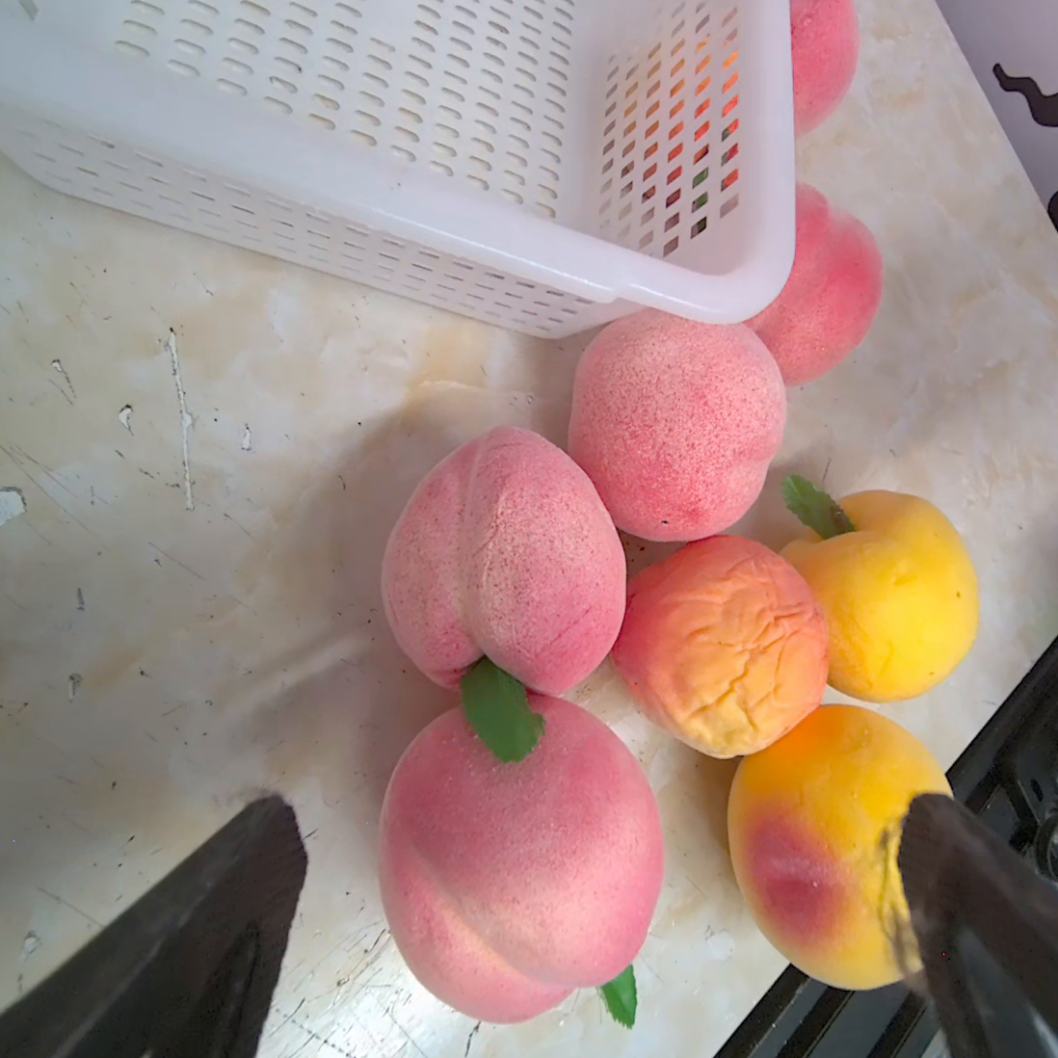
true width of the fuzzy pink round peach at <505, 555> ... 7.0 cm
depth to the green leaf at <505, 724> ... 15.9 cm
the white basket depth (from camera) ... 28.0 cm
